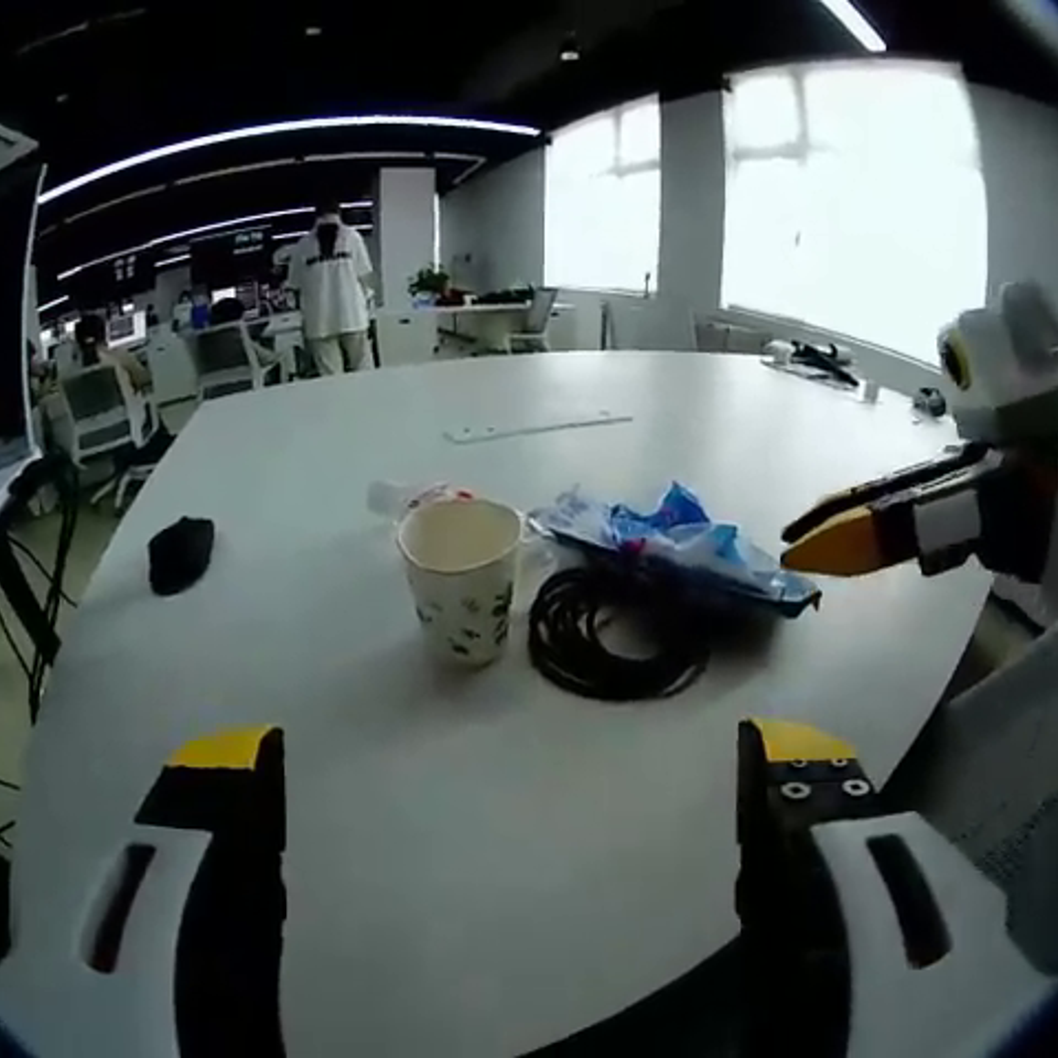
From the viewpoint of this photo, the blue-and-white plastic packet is 25.6 cm away.
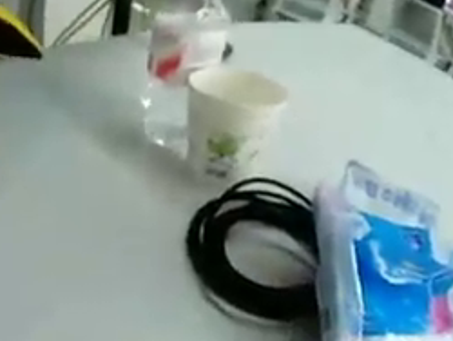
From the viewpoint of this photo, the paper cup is 25.0 cm away.
